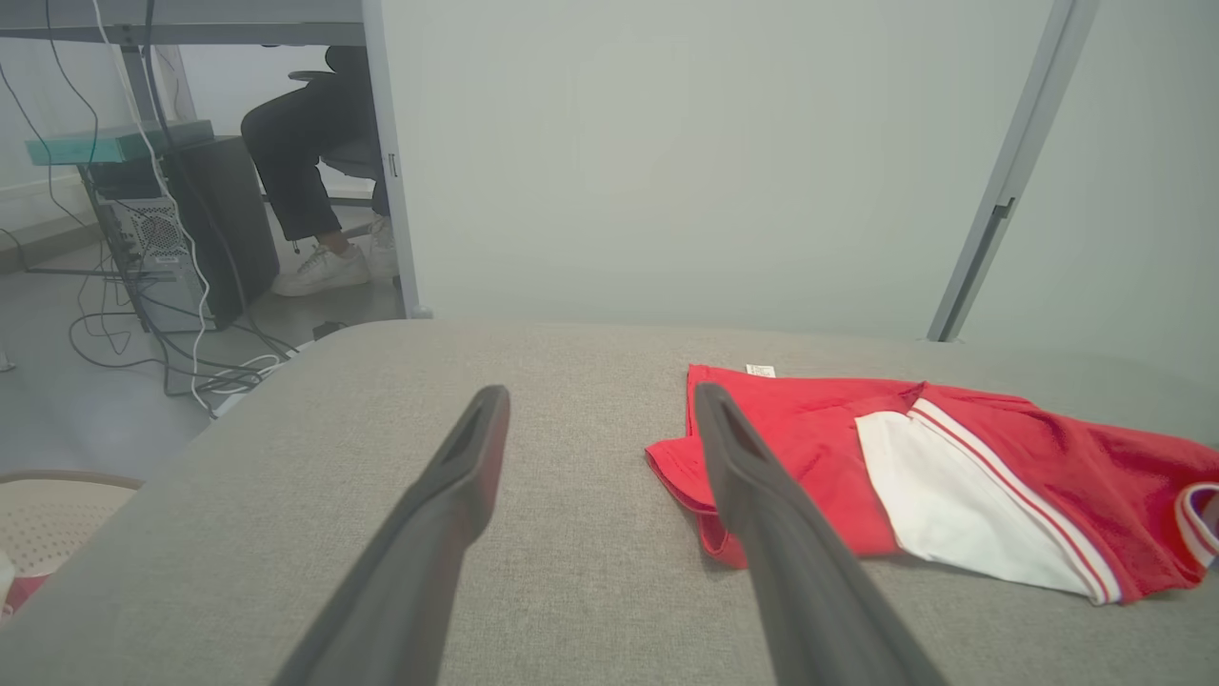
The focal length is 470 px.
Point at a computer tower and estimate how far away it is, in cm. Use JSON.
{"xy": [209, 168], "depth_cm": 119.8}
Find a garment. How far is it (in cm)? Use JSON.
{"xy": [1051, 501], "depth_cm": 28.4}
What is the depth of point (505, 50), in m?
0.683
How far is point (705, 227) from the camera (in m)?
0.805
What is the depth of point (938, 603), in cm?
25.1
